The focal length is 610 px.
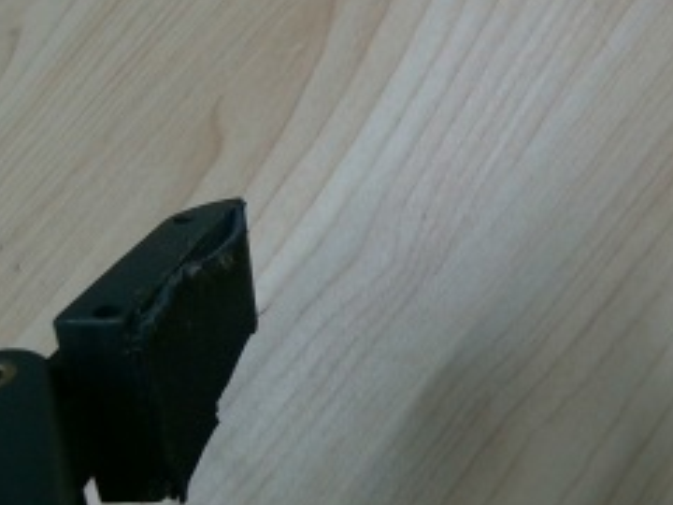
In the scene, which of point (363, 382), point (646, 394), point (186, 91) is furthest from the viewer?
point (186, 91)

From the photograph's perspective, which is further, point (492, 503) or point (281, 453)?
point (281, 453)

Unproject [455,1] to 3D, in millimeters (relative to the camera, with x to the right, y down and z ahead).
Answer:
(32, -68, 162)

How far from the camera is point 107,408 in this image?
0.243 feet

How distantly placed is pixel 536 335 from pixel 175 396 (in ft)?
0.252

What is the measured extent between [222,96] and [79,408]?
124 millimetres

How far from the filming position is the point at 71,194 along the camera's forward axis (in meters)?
0.190

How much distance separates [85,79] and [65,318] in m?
0.155

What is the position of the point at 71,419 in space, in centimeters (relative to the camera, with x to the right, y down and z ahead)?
(-3.0, 1.9, 7.4)

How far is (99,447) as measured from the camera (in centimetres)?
7.6

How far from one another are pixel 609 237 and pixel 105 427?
101 mm

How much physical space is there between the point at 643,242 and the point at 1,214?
0.182 metres

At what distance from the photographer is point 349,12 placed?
174 millimetres

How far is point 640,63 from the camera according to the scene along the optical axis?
135mm

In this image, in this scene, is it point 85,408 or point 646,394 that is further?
point 646,394

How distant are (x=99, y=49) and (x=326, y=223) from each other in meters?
0.109

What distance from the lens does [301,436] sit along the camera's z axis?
0.137 m

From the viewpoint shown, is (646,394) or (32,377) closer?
(32,377)

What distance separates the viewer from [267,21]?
0.185 metres

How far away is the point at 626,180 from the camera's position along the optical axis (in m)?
0.127

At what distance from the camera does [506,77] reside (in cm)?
14.8

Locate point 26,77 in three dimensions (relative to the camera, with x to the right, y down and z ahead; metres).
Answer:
(-0.101, -0.058, 0.218)

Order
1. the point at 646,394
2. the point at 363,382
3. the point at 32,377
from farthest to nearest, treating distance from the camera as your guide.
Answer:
the point at 363,382 > the point at 646,394 > the point at 32,377
